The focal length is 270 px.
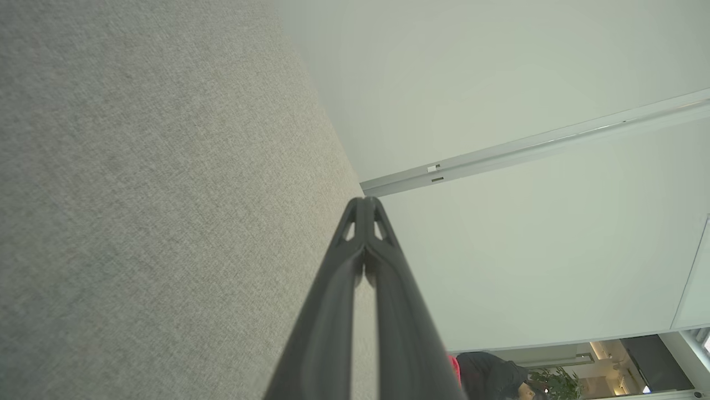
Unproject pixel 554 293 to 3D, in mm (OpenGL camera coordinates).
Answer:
(671, -342, -888)

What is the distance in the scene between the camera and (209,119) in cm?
19.5

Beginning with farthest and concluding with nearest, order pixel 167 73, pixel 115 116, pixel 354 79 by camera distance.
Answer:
pixel 354 79 → pixel 167 73 → pixel 115 116

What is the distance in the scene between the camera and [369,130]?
74.4 cm

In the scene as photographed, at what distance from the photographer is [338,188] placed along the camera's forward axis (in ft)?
1.219

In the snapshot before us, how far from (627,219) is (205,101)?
3.300 ft

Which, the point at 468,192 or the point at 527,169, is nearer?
the point at 527,169

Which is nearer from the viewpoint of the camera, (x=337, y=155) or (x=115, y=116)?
(x=115, y=116)

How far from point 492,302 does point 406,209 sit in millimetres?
528

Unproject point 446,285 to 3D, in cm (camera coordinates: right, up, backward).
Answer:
(34.1, -34.9, -100.5)

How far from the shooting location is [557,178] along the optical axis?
0.693 metres

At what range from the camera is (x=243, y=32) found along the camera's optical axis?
0.865 feet

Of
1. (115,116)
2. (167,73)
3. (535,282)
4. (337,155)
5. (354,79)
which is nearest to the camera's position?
(115,116)

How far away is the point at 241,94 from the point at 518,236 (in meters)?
0.854

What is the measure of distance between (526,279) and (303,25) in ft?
3.279

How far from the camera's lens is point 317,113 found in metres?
0.378

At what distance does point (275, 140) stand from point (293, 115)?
5.9 cm

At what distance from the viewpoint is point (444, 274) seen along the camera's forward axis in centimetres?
97.5

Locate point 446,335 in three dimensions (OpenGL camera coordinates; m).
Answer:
(0.395, -0.620, -1.157)

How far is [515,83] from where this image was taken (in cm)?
60.5

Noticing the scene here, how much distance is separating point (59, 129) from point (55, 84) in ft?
0.072

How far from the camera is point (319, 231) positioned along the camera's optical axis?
11.51 inches
